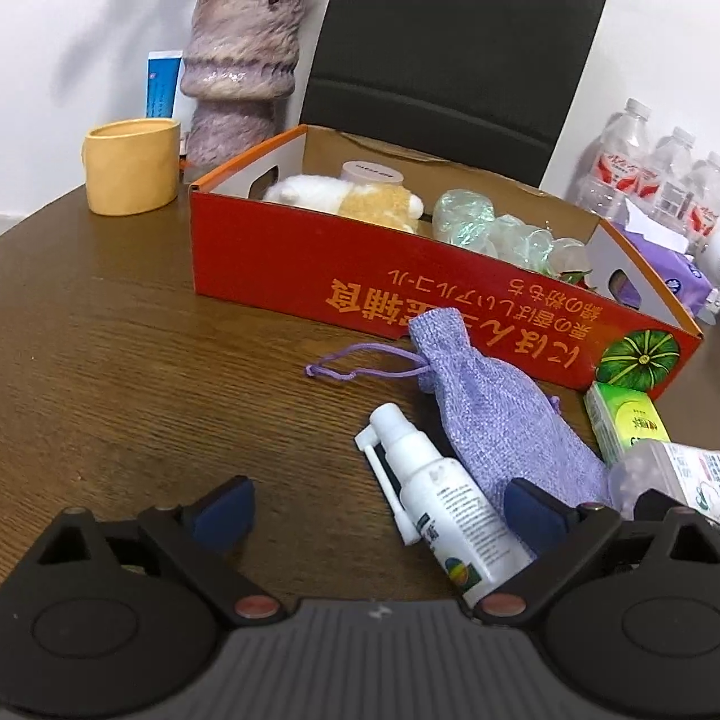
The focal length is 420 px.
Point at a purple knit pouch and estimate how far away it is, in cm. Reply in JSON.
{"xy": [505, 432], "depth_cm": 16.7}
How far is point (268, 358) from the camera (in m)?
0.21
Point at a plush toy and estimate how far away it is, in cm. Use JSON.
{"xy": [386, 205], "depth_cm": 26.8}
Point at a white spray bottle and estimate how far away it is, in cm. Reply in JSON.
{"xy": [440, 506], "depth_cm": 14.4}
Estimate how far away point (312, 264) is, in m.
0.22
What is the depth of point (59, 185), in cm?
52.0
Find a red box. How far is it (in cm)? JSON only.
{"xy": [339, 271], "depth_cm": 21.8}
